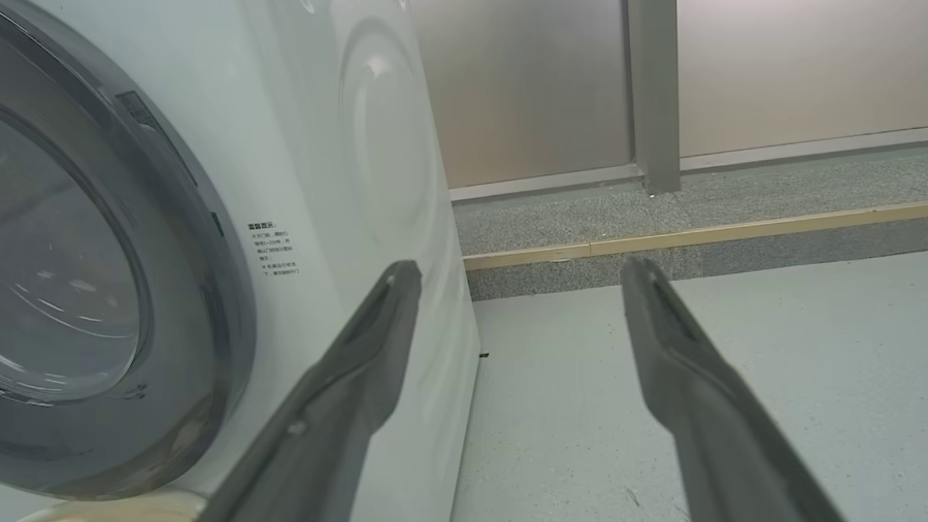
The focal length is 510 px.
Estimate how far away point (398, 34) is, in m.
0.671
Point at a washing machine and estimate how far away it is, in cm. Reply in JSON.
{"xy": [156, 185], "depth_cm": 35.9}
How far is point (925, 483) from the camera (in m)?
0.614
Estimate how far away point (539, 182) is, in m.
1.410
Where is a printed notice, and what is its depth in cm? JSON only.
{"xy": [274, 250], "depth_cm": 41.1}
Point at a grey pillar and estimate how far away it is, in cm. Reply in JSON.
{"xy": [645, 2], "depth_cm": 117.2}
